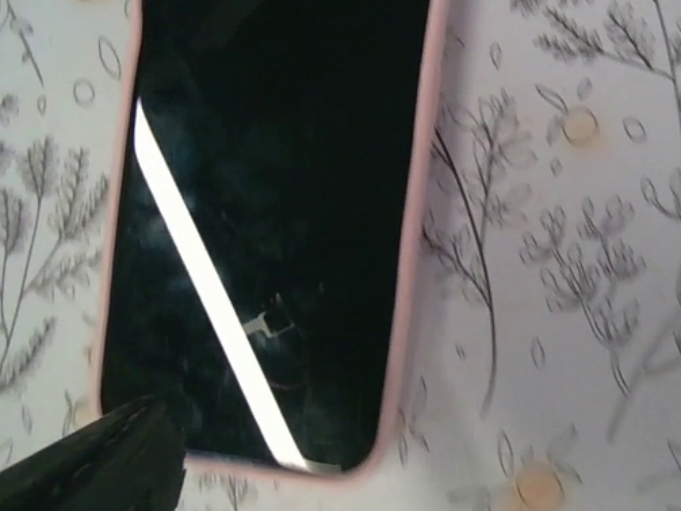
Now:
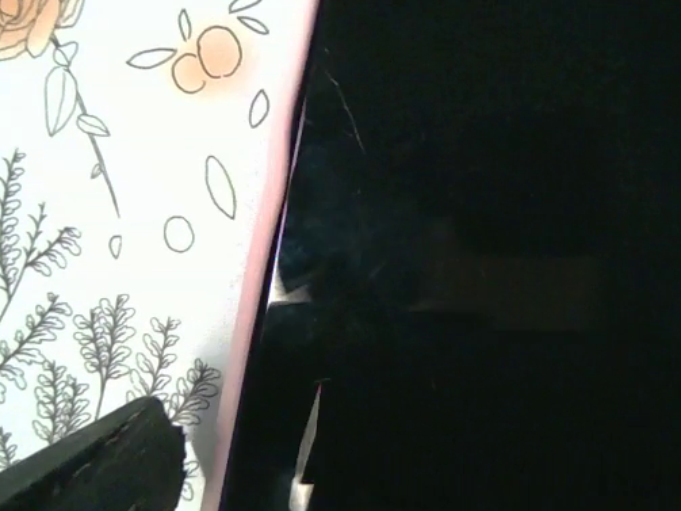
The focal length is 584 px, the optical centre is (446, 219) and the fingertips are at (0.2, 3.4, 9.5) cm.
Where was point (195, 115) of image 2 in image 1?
[89, 12]
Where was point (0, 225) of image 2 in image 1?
out of view
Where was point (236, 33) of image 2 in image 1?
out of view
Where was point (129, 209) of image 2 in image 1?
[49, 79]
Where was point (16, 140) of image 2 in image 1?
out of view
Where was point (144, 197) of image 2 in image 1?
[58, 70]
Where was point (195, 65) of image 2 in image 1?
out of view
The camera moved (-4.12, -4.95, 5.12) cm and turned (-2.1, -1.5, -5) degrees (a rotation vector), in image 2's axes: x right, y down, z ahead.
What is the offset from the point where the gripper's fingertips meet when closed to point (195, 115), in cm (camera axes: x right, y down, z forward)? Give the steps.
In image 1: (89, 12)
Lens distortion: small
Corrected for the turn = (89, 12) rotated by (2.1, 1.5, 5) degrees = (125, -39)
Disparity in y = -39 - 115 = -154 px
Pixels from centre = -39 - 219 = -258 px
Depth = (focal length × move down - pixels from centre × move ahead) / disparity = (584 × (-4.95) - (-258) × 5.12) / (-154) = (-2890.8 - (-1320.96)) / (-154) = -1569.84 / (-154) = 10.2 cm
Right of the camera = (x - centre x) × depth / focal length = (195 - 446) × 10.2 / 584 = -4.4 cm
Down from the camera = (y - centre y) × depth / focal length = (115 - 219) × 10.2 / 584 = -1.8 cm
Offset = (right, down, depth) - fingertips = (-4.4, -1.8, 10.2) - (0.2, 3.4, 9.5) = (-4.6, -5.2, 0.7) cm
Between the fingers? no
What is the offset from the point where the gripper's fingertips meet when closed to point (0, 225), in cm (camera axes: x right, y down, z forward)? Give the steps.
In image 1: out of view, so can't triangulate
Estimated depth ≈ 10.3 cm
Right of the camera = (x - centre x) × depth / focal length = (0 - 446) × 10.3 / 584 = -7.9 cm
Down from the camera = (y - centre y) × depth / focal length = (225 - 219) × 10.3 / 584 = 0.1 cm
Offset = (right, down, depth) - fingertips = (-7.9, 0.1, 10.3) - (0.2, 3.4, 9.5) = (-8.1, -3.3, 0.8) cm
Between the fingers? no
